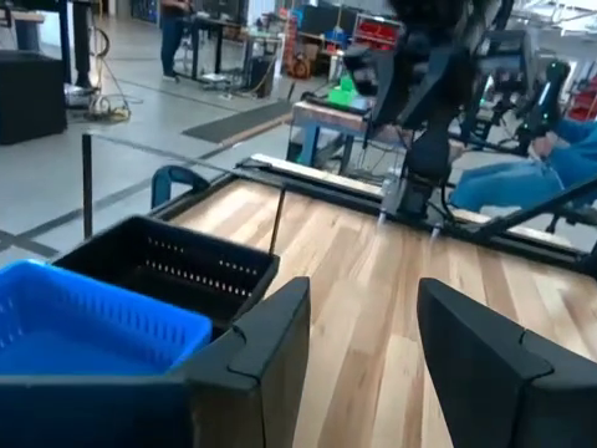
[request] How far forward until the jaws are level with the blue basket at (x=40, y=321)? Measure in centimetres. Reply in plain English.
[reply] The approach-axis offset between the TCP and the blue basket at (x=40, y=321) is 16.0 cm.
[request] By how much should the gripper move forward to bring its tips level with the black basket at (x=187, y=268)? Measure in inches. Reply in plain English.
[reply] Depth-wise, along the approach, the black basket at (x=187, y=268) lies in front of the fingers by 10.7 in.
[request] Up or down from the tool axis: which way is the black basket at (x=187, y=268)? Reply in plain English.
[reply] To aim directly at the black basket at (x=187, y=268), the end effector must shift, in its own frame, down.
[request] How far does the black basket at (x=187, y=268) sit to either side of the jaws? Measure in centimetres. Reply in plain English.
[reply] The lateral shift required before the jaws line up with the black basket at (x=187, y=268) is 16.0 cm left.
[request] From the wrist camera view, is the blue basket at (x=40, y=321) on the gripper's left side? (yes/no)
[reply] Yes
